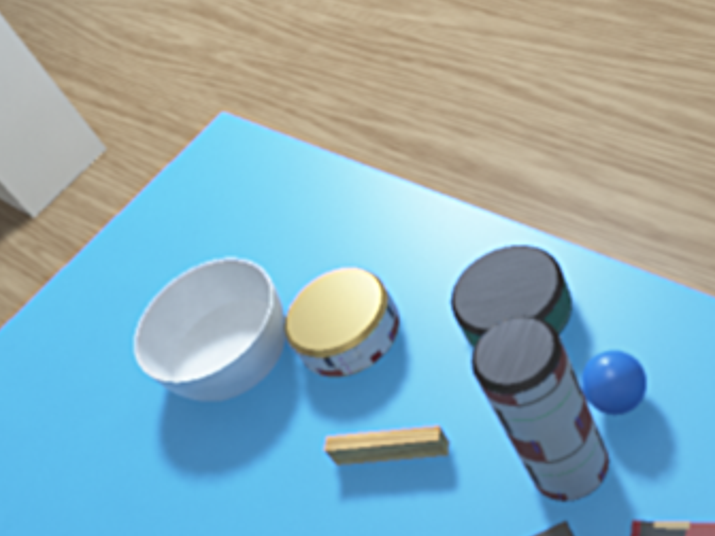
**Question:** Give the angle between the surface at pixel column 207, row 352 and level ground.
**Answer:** About 0°

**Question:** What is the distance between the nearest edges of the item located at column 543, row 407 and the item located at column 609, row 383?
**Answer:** About 11 millimeters

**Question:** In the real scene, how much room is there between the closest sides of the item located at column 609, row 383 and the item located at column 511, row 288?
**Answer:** About 50 millimeters

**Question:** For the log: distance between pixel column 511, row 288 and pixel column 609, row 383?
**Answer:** About 118 millimeters

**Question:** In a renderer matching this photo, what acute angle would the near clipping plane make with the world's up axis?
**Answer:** About 42°

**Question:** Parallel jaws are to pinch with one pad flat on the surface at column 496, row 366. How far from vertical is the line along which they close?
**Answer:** About 0°

